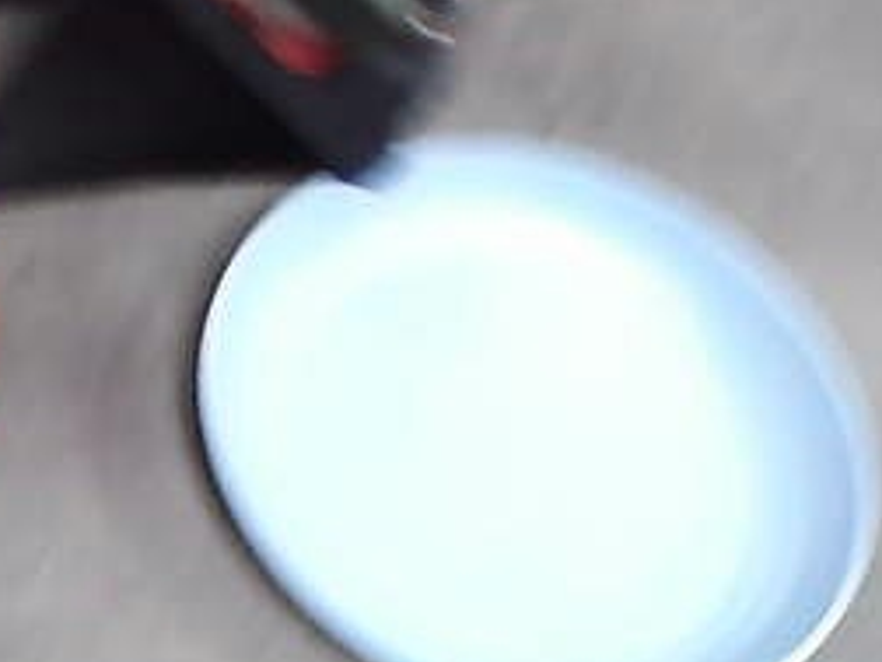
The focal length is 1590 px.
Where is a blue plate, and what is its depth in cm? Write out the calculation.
Pixel: (540, 439)
Edge pixels: (226, 281), (852, 594)
Size in the image = sqrt((852 - 226)^2 + (594 - 281)^2) = 700 px
True size: about 19.8 cm
Depth = focal length * true size / size in the image = 1590 * 19.8 / 700 = 45.0 cm
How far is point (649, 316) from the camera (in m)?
0.500
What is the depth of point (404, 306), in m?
0.479
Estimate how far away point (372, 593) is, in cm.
42.4
